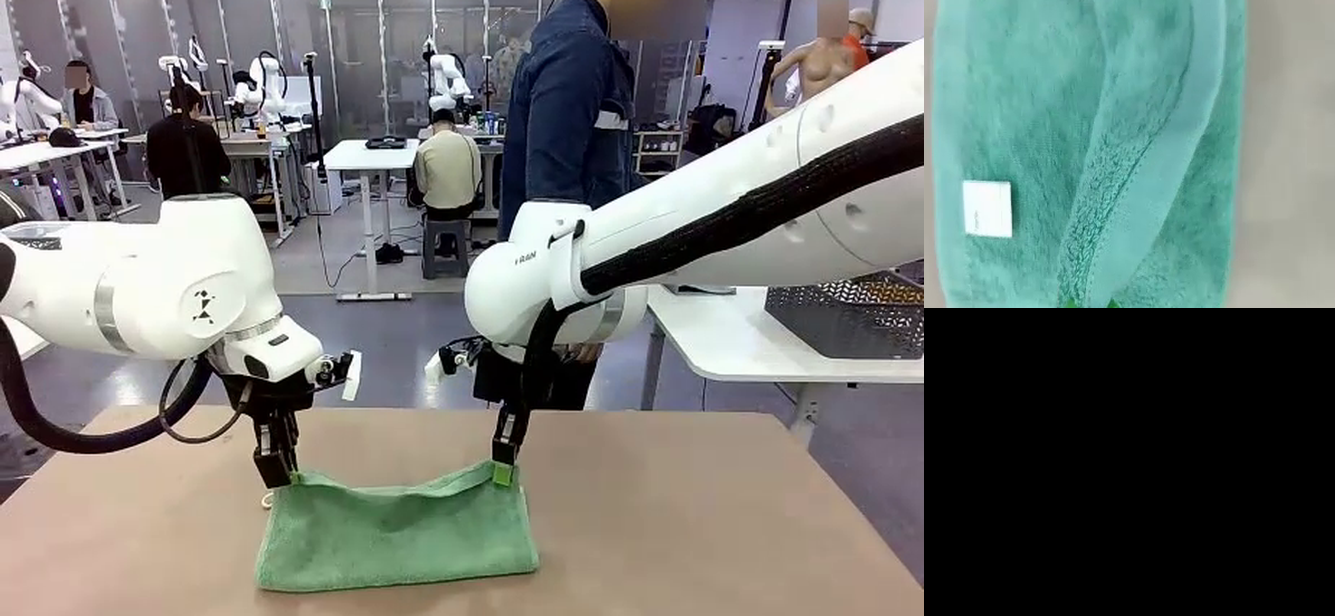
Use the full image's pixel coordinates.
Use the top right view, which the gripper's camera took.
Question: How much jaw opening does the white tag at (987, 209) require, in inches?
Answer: 1.2

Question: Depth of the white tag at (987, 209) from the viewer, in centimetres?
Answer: 23.8

